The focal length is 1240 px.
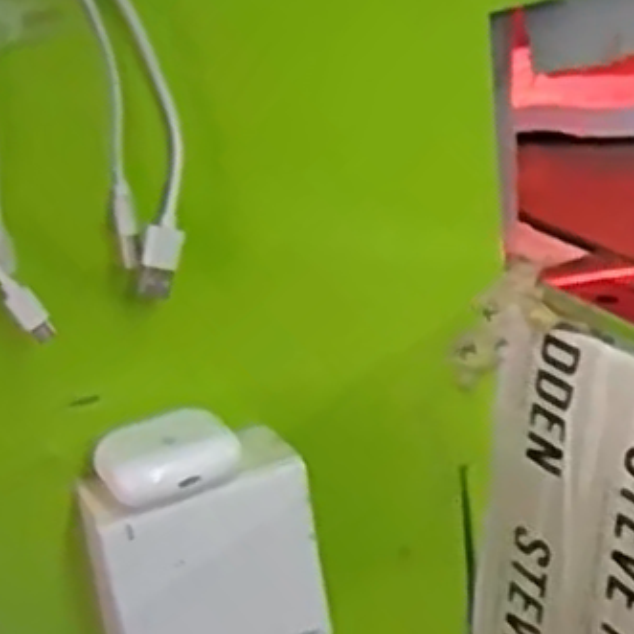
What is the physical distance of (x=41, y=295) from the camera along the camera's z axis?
1.505 feet

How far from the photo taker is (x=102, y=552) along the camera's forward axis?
0.462 metres

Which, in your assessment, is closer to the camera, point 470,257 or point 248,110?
point 248,110

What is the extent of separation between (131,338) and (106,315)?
1.7 cm

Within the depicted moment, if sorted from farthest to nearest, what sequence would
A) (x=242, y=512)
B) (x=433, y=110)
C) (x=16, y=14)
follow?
(x=433, y=110)
(x=242, y=512)
(x=16, y=14)

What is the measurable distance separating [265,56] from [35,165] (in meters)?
0.104

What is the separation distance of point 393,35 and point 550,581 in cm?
24.5

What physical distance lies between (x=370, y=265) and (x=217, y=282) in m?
0.072

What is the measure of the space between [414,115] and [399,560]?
0.212 metres

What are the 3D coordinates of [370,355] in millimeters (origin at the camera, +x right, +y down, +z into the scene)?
(24, 17, 551)

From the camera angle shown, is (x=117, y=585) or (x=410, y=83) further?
(x=410, y=83)

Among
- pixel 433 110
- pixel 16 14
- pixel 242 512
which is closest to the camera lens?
pixel 16 14

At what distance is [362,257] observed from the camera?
1.757ft

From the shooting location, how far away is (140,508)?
0.462 metres

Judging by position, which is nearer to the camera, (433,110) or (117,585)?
(117,585)

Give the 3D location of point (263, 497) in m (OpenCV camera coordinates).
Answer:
(-0.021, 0.070, 0.479)

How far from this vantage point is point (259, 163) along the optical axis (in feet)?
1.640

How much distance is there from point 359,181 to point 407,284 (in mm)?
54

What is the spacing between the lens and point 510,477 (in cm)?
56.7

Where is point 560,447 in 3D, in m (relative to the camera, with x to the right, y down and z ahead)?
(0.105, 0.056, 0.537)

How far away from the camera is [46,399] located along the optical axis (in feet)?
1.571

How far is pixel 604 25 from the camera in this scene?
0.579 m

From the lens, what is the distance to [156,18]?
1.532ft
